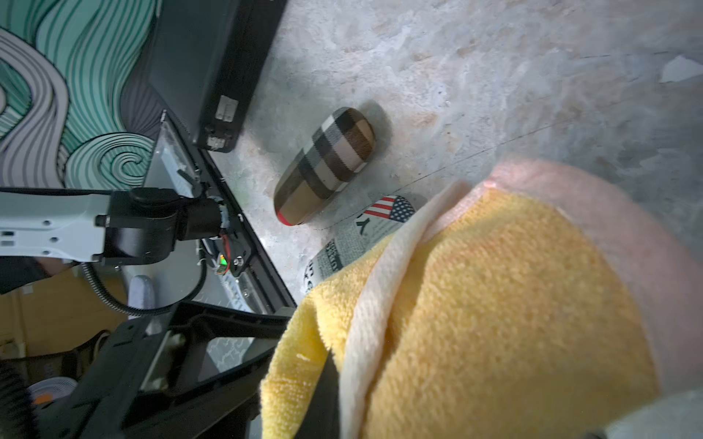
Find the real distance, not the image one, between the plaid case at (325, 167) and the newsprint case at (361, 235).

0.079 meters

Let's figure out how wide the plaid case at (325, 167) is.

0.061 meters

What would a ruler say the plaid case at (325, 167) is, lengthwise?

0.155 meters

